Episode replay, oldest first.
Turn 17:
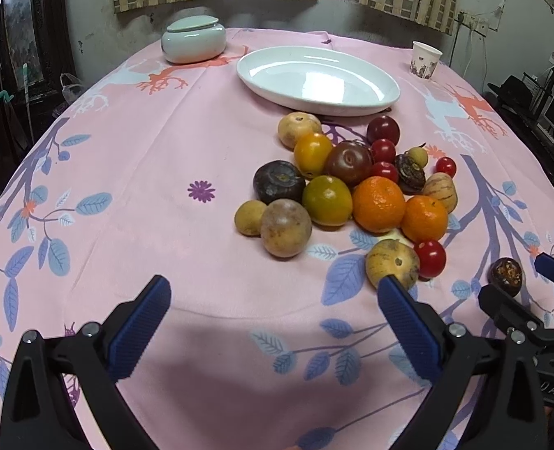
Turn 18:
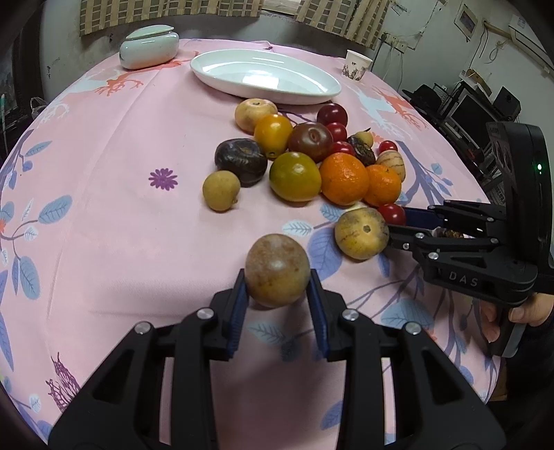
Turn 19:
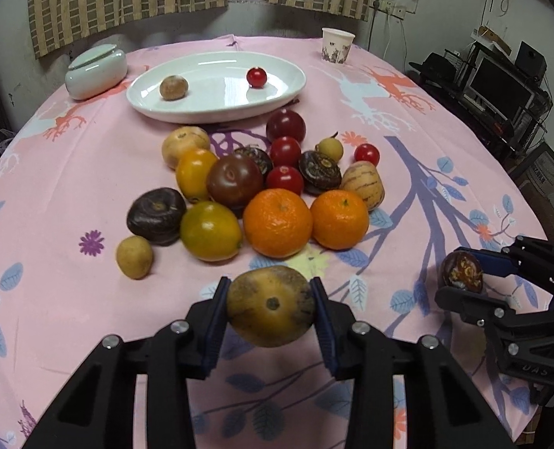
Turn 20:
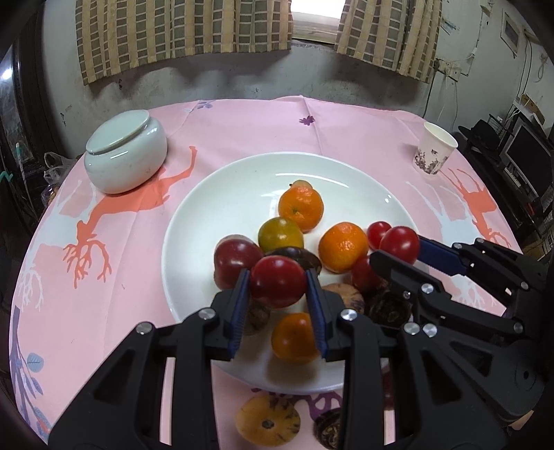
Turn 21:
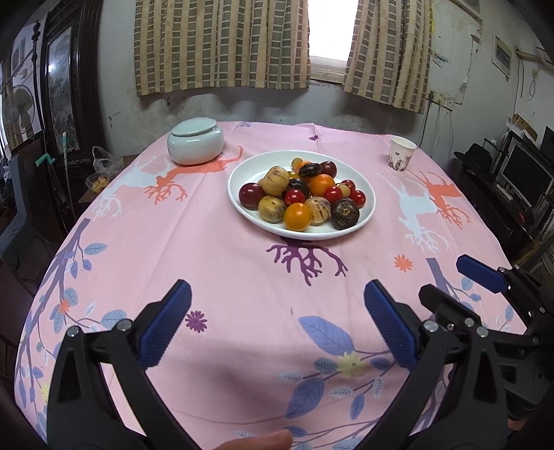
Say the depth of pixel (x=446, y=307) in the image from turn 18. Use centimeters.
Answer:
14.8
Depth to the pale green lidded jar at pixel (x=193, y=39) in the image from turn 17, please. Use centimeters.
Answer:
36.2
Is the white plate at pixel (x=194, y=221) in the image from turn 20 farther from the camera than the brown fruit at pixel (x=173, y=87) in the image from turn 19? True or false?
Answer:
False.
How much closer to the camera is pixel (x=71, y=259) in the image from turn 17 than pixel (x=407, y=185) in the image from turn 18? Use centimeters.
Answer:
8.0
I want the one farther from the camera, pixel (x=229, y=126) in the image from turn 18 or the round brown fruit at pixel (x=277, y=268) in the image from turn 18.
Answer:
pixel (x=229, y=126) in the image from turn 18
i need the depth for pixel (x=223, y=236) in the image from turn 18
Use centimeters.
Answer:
14.3
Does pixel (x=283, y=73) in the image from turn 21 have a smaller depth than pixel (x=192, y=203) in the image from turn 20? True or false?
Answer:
False.
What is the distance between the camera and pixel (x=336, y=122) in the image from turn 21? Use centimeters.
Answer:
104.4
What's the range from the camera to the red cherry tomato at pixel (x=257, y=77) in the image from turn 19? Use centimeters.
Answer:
29.1
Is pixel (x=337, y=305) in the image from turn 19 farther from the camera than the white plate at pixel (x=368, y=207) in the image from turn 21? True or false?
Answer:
False.
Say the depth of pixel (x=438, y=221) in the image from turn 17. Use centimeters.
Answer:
18.0
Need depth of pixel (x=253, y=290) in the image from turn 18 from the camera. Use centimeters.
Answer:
10.2
